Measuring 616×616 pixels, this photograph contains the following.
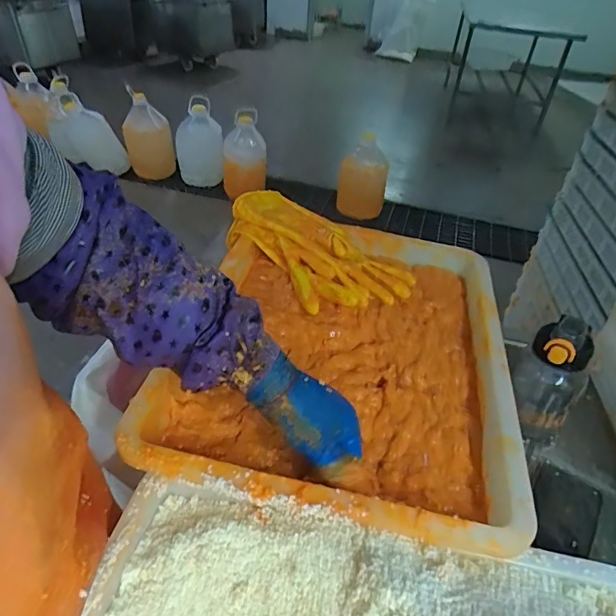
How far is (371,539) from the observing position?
0.392m

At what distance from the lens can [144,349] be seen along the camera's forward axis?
420 millimetres

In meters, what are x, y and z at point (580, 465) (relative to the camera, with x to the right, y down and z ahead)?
(0.392, 0.227, 0.682)

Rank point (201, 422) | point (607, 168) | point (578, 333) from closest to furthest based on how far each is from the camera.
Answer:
1. point (201, 422)
2. point (578, 333)
3. point (607, 168)

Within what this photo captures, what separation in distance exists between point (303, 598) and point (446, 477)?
0.194 meters

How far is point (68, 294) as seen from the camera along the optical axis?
392mm

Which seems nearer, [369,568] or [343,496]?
[369,568]

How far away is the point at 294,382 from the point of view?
426 mm

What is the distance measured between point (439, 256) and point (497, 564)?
0.584 metres

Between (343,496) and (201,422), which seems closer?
(343,496)

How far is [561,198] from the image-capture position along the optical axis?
1831 mm

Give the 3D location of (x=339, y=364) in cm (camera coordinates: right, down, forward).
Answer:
(4.2, 7.5, 62.7)

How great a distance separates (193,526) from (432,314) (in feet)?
1.603

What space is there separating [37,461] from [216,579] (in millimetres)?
196

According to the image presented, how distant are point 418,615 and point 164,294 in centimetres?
31.7

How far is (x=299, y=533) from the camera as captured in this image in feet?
1.313

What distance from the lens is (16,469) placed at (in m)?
0.249

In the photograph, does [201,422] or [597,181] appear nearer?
[201,422]

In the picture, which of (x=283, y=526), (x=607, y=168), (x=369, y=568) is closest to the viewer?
(x=369, y=568)

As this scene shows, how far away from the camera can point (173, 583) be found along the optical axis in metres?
0.382

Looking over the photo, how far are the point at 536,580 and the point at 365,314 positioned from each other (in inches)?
15.61

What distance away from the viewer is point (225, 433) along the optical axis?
0.521m

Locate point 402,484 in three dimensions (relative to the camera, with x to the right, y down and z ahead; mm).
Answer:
(99, 185, 494)
